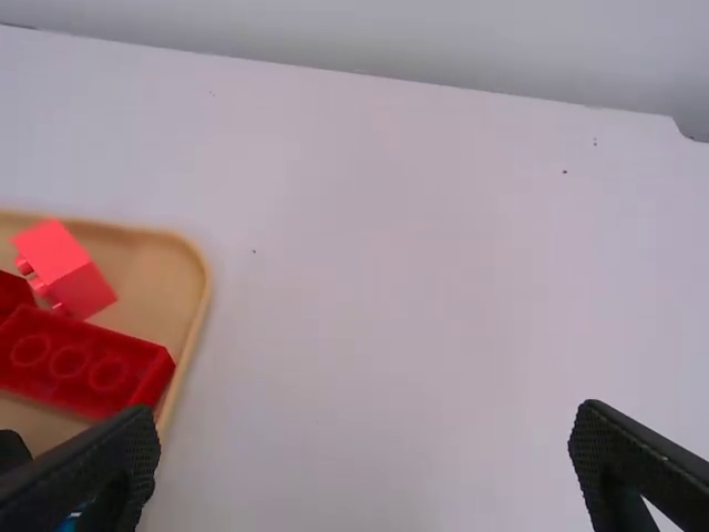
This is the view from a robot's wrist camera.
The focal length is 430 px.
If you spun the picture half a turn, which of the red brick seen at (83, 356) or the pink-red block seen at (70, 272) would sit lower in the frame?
The pink-red block.
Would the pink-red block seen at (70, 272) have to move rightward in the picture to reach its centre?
Yes.
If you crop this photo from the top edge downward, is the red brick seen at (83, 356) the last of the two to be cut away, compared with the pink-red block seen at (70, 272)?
Yes.
